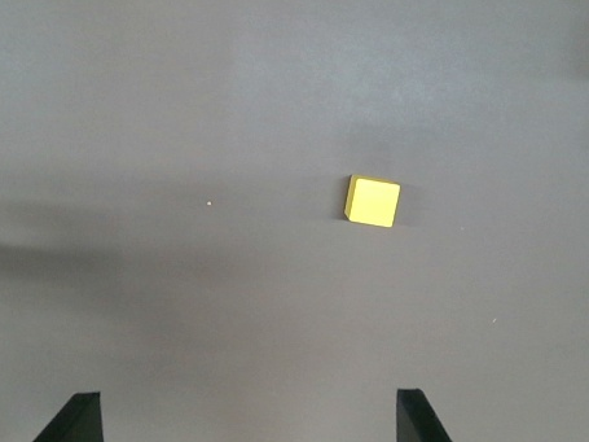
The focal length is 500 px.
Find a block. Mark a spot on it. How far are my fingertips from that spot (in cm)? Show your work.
Where the fingertips would meet: at (249, 399), depth ≈ 16.4 cm
Block: at (373, 200), depth ≈ 56.1 cm
Forward = object depth - fingertip depth = 56.1 - 16.4 = 39.7 cm
Right of the fingertips ≈ 11.2 cm
Down from the fingertips ≈ -7.9 cm
Distance = √(forward² + right² + down²) = √(39.7² + 11.2² + (-7.9)²) = 42.0 cm
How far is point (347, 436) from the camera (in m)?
0.675
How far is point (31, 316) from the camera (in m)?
0.646
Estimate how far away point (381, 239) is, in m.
0.620
